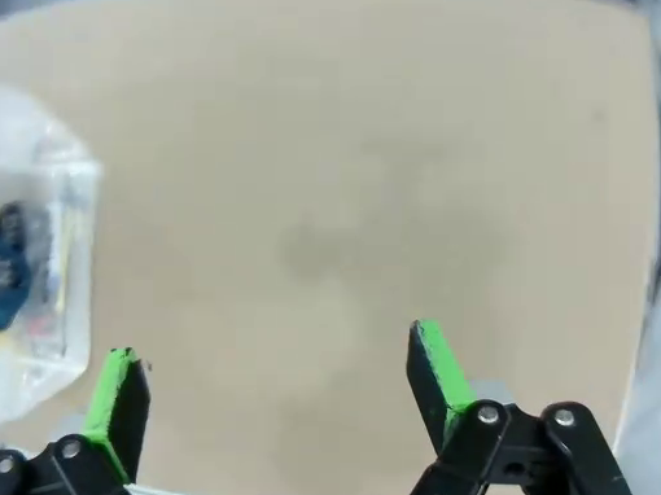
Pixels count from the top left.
Question: How far is the surface at 592,106 from where the picture was taken?
Answer: roughly 41.5 cm

Question: Now find how far the surface at 281,55 is from the surface at 530,131.
Answer: roughly 27.4 cm

Question: What is the Euclidean distance between the surface at 592,106 and the surface at 389,147?
Answer: roughly 22.0 cm

Question: Quick sanity check: the surface at 401,288 more than 80 cm out from the camera?
Answer: nope

Question: What distance separates the surface at 522,292 from the surface at 401,288?
Answer: roughly 12.4 cm

